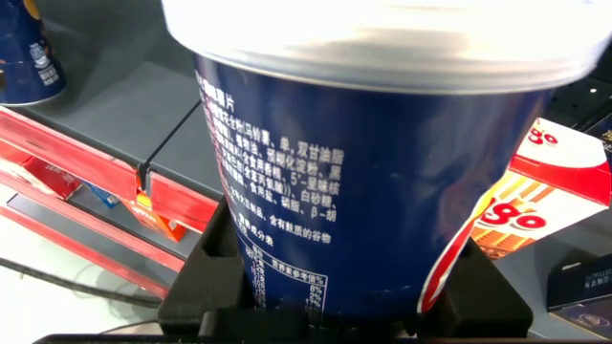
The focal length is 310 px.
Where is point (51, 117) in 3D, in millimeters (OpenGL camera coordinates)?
(-248, 53, -306)

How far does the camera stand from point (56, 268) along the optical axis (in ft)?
3.481

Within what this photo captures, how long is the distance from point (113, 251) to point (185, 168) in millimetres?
899

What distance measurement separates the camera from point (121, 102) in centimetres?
31.9

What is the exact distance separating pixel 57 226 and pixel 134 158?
0.949 meters

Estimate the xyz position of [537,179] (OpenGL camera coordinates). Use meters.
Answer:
(0.112, -0.004, -0.147)

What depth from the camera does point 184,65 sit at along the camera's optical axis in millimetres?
352

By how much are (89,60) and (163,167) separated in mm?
175

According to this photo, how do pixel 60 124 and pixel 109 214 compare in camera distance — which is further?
pixel 109 214

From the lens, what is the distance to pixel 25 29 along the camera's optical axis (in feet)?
0.844

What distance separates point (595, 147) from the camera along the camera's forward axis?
15.4 centimetres

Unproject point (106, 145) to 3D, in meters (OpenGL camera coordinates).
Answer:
(-0.184, 0.023, -0.292)

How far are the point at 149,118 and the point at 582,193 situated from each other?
33.5 cm

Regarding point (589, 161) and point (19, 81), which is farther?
point (19, 81)

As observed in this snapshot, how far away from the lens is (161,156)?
288 mm

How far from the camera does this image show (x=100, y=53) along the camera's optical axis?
0.351 metres

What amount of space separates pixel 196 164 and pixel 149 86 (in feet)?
0.375

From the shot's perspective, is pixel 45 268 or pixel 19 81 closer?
pixel 19 81

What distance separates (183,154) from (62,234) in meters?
0.967

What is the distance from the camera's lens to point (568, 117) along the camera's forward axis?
36.0cm

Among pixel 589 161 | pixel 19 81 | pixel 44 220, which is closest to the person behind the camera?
pixel 589 161

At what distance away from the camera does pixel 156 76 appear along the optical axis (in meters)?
0.339

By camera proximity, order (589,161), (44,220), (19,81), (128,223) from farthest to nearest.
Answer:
(44,220)
(128,223)
(19,81)
(589,161)
